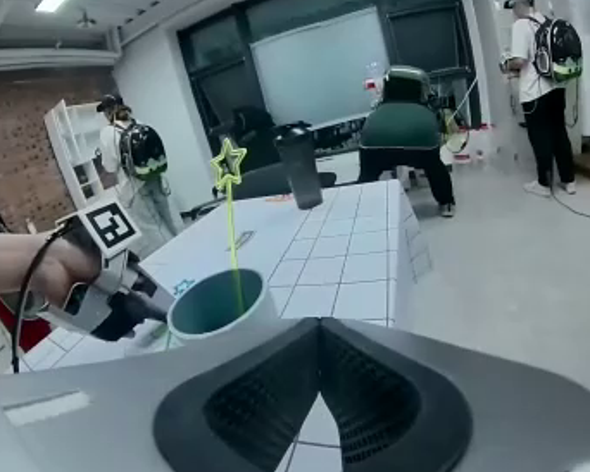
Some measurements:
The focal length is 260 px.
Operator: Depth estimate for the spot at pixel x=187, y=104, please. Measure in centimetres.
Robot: 297.6 cm.
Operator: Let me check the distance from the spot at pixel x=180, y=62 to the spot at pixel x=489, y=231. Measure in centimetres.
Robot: 388.4 cm.
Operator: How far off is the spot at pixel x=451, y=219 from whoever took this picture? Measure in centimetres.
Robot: 182.0 cm.
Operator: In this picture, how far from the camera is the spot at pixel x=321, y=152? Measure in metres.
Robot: 3.249 m.
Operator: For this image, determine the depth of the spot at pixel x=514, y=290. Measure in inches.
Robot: 43.0 in.
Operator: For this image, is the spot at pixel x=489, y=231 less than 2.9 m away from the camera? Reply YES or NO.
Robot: YES.
